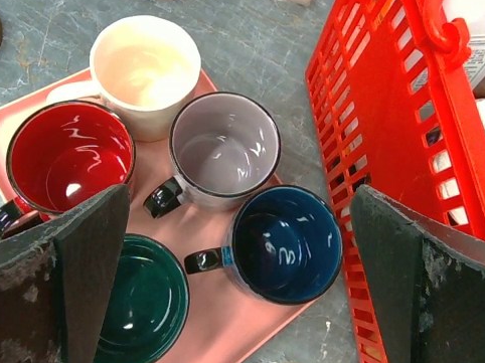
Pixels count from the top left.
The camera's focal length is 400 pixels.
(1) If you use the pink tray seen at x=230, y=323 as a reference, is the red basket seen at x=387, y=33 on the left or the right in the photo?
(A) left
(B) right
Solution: (B)
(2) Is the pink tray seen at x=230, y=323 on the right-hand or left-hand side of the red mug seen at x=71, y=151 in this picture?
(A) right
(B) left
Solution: (A)
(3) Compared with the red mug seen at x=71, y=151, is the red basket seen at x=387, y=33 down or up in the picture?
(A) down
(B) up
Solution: (B)
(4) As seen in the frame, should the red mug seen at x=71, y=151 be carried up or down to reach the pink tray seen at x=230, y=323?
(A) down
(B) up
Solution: (A)
